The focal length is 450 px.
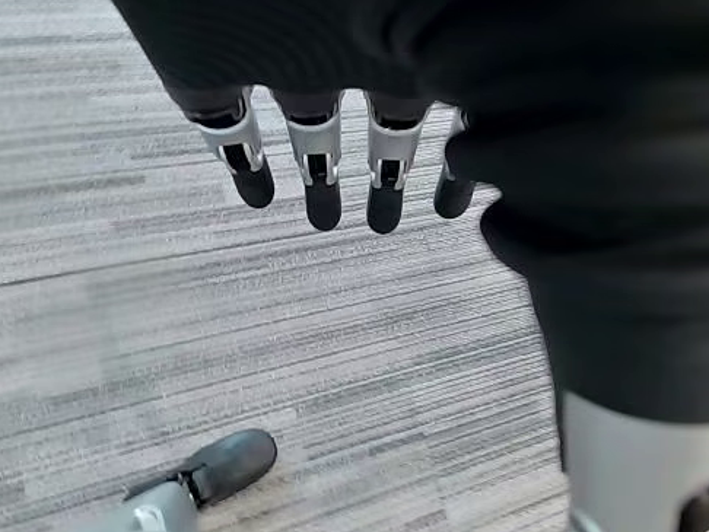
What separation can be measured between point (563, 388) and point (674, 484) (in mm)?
21

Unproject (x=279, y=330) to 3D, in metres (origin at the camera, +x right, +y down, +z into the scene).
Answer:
(-0.097, 0.083, 0.586)

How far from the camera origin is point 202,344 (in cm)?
56.3

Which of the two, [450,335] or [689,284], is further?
[450,335]

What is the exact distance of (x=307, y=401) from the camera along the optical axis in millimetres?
568

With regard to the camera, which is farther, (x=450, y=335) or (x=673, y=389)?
(x=450, y=335)

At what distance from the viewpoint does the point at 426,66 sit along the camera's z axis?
0.06 meters

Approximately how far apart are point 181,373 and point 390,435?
0.27 m

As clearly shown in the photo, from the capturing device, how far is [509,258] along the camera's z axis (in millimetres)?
71

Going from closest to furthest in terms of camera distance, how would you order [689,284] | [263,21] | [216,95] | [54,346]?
[689,284]
[263,21]
[216,95]
[54,346]

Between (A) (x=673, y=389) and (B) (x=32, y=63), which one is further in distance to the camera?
(B) (x=32, y=63)

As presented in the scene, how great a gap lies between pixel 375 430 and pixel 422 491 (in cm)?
9.7

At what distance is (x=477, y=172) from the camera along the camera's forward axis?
0.07 m

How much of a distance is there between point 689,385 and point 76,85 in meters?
0.73

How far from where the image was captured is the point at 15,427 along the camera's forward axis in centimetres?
50.6

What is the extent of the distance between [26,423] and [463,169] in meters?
0.61

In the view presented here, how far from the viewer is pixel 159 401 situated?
1.769ft

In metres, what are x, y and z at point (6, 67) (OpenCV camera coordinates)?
(-0.446, -0.254, 0.607)

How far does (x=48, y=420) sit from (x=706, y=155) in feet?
2.07

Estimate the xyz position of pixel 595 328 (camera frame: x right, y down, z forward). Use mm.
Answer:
(35, 9, 64)

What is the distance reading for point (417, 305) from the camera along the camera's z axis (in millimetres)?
626

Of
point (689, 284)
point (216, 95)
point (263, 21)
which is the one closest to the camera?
point (689, 284)

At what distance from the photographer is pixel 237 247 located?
0.60 m
